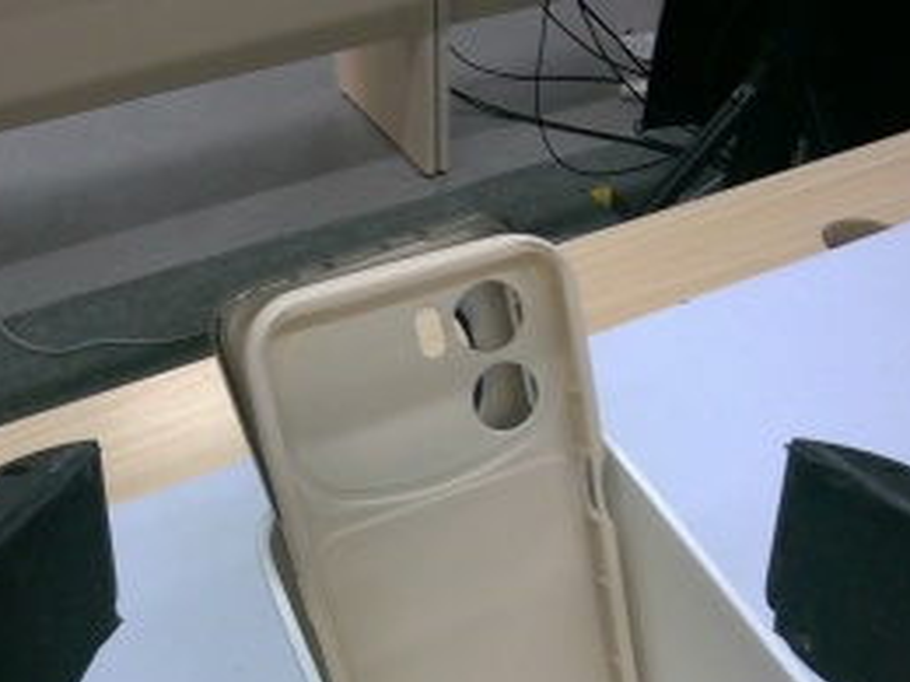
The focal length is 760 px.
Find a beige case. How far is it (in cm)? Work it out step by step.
Pixel: (414, 375)
Opposite edges: (301, 591), (604, 516)
Size in pixels = sqrt((604 - 301)^2 + (591 - 516)^2) = 312 px
Actual size ≈ 8.2 cm
Depth = focal length * actual size / size in pixels = 760 * 8.2 / 312 = 20.0 cm
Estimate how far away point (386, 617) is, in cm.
19.4
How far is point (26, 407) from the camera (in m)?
1.335
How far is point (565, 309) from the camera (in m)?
0.184
